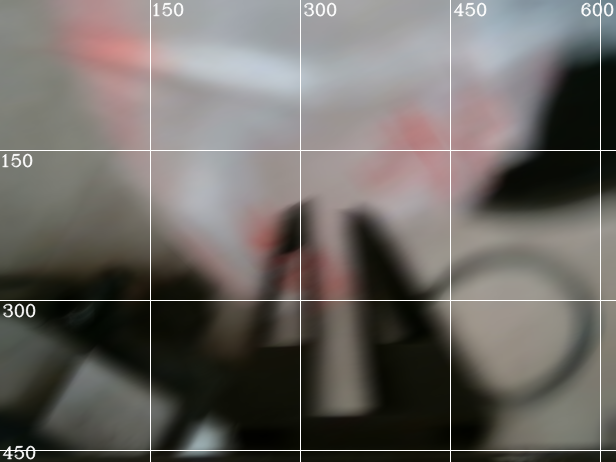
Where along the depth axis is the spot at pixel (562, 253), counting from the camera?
~56.6 cm
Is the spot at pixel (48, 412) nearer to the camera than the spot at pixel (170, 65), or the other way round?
The spot at pixel (48, 412)
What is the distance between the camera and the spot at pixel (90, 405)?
~33.3 cm
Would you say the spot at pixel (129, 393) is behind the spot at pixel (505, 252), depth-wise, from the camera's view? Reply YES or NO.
NO
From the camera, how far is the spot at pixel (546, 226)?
~55.9 cm
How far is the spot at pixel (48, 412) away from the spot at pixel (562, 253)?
~61.9 cm
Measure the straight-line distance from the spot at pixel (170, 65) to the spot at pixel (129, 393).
~37.2 cm
